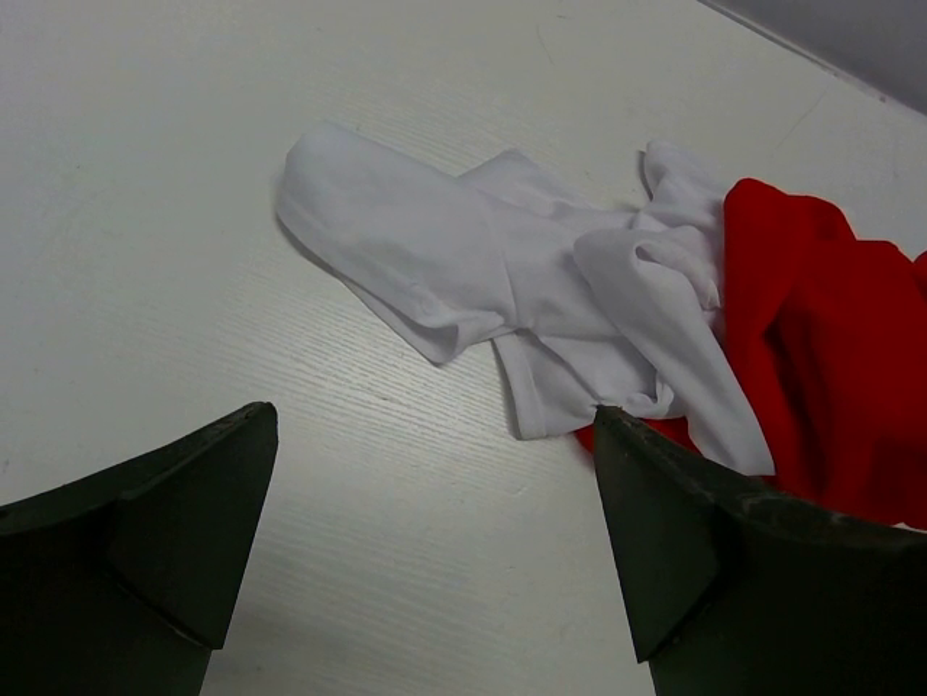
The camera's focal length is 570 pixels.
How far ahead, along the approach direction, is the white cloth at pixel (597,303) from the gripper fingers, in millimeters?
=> 153 mm
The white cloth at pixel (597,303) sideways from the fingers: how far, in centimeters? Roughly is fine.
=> right: 9 cm
